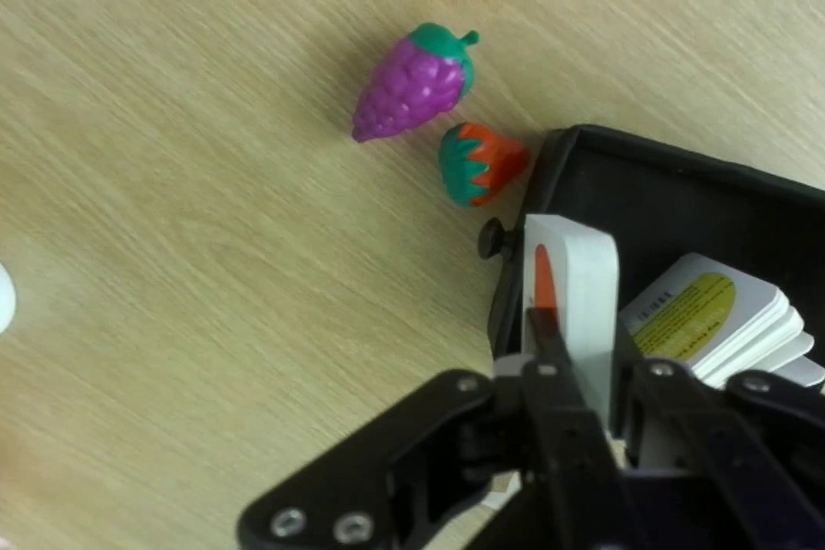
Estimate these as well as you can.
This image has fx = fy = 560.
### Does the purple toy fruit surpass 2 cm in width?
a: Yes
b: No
a

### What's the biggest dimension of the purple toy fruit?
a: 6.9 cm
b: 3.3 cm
a

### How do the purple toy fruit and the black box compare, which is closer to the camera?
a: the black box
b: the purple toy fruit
b

